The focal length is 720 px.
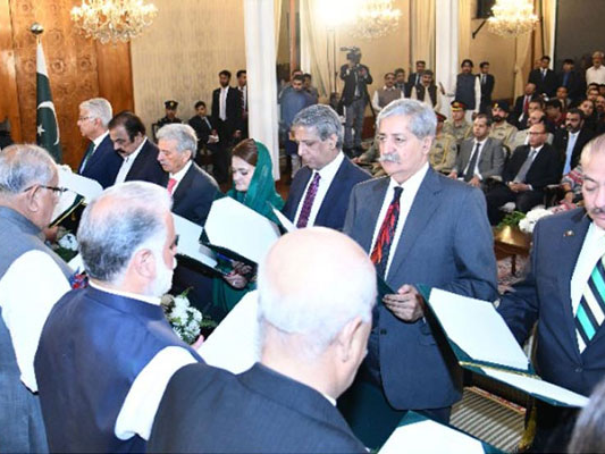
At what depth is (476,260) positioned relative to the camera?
2574 millimetres

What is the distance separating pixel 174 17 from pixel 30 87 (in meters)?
2.89

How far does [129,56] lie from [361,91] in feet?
15.1

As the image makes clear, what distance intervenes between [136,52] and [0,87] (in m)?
2.30

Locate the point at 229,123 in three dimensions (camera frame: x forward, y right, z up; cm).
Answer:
(1183, -119, 171)

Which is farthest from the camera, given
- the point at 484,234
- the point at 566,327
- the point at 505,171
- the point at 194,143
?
the point at 505,171

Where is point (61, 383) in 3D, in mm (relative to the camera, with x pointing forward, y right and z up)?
(1654, -555, -360)

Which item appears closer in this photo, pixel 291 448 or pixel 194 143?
pixel 291 448

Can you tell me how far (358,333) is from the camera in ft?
4.14

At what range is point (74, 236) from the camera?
4343 millimetres

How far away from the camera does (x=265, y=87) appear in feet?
32.9

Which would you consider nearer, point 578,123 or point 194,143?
point 194,143

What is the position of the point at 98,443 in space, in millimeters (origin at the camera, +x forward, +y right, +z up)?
(1593, -454, -480)

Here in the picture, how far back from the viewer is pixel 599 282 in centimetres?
213

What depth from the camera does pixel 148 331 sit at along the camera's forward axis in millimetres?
1648

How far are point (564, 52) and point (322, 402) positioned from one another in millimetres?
18513

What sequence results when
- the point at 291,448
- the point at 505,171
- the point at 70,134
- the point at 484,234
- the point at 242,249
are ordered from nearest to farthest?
1. the point at 291,448
2. the point at 484,234
3. the point at 242,249
4. the point at 505,171
5. the point at 70,134

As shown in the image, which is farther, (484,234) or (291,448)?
(484,234)

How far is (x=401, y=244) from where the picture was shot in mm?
2678

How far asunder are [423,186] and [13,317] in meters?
1.49

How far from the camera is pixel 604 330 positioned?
81.2 inches

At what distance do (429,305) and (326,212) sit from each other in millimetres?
1563

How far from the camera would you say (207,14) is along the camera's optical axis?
488 inches
